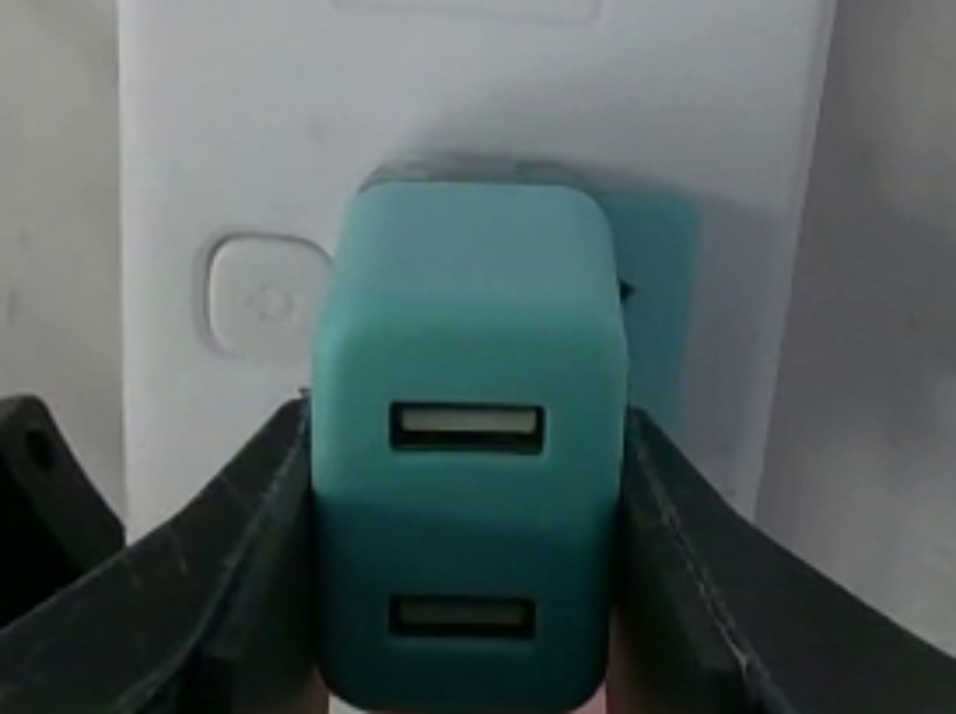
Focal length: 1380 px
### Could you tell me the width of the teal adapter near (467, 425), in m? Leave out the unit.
0.026

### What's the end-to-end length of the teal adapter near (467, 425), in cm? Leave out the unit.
5.0

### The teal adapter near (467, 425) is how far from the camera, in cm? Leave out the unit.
11.5

